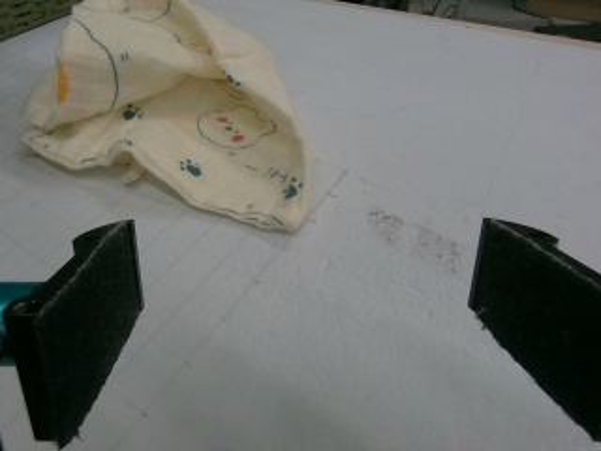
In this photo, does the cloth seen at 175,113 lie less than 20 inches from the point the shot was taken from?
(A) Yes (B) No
A
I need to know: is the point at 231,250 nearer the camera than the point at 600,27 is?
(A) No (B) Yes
B
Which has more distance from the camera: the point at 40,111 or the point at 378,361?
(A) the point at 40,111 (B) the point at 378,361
A
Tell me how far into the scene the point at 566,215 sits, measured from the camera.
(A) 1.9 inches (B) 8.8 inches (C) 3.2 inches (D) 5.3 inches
B
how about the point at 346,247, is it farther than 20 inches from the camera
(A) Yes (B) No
B
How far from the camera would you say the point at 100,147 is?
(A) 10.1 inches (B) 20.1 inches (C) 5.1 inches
A
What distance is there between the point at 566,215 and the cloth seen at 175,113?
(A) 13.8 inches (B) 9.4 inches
B
